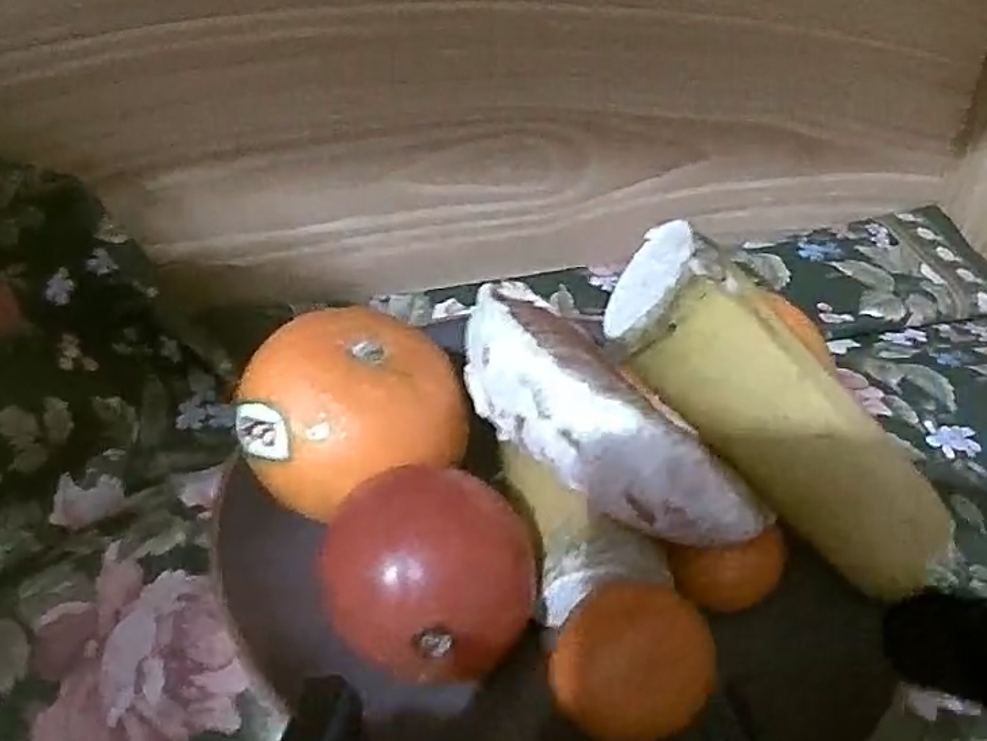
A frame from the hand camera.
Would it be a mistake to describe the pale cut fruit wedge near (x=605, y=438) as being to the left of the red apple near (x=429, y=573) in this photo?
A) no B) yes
B)
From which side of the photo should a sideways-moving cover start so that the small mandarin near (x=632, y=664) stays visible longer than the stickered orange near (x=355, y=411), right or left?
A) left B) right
A)
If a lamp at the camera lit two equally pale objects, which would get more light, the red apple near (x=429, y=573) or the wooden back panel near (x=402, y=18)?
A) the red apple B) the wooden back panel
A)
